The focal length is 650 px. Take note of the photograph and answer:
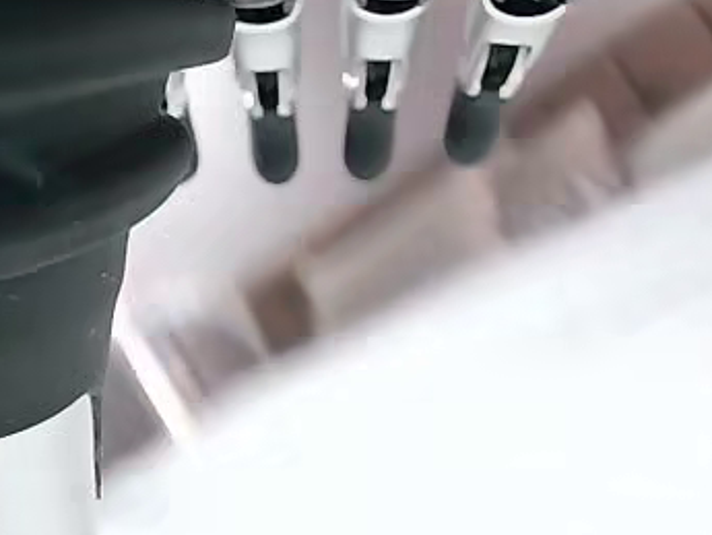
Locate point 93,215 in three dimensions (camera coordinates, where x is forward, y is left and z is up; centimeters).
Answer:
(5.9, 2.5, 0.5)

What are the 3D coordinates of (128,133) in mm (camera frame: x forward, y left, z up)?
(63, 22, 13)

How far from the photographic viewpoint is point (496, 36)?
163 mm

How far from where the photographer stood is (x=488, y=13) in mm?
158

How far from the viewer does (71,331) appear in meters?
0.07

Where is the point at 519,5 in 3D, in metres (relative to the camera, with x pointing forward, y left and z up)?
(0.150, -0.034, 0.055)

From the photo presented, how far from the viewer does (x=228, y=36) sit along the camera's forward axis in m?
0.07

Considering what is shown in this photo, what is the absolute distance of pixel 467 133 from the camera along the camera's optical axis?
183 mm

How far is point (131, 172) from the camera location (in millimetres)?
63

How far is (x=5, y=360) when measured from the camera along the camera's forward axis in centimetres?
7.1

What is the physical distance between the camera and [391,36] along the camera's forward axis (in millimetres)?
154

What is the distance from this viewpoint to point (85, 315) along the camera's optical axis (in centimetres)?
7.4
